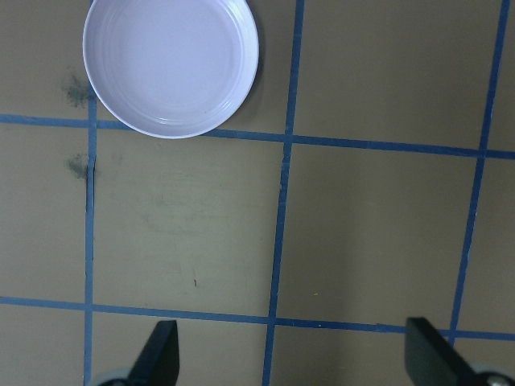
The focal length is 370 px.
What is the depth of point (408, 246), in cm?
47.4
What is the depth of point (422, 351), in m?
0.129
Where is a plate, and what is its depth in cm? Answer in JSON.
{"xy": [170, 63], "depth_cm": 44.1}
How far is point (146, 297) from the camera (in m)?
0.484
